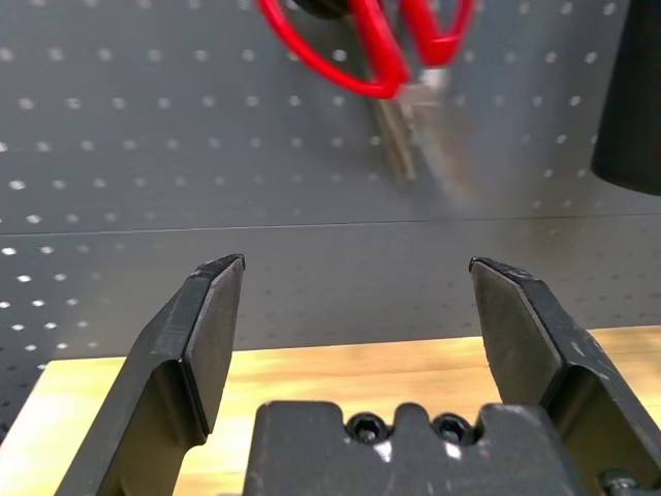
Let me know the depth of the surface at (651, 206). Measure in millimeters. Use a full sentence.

The camera sees the surface at (651, 206) at a depth of 294 mm.

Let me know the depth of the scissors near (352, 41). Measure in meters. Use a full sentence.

The depth of the scissors near (352, 41) is 0.213 m.

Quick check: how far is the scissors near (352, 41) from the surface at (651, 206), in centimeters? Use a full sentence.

Between the scissors near (352, 41) and the surface at (651, 206), the distance is 24.8 cm.

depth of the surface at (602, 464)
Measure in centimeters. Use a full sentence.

Measured from the camera, the surface at (602, 464) is 7.3 cm away.

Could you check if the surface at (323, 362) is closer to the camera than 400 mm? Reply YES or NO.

YES

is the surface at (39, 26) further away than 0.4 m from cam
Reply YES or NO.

NO

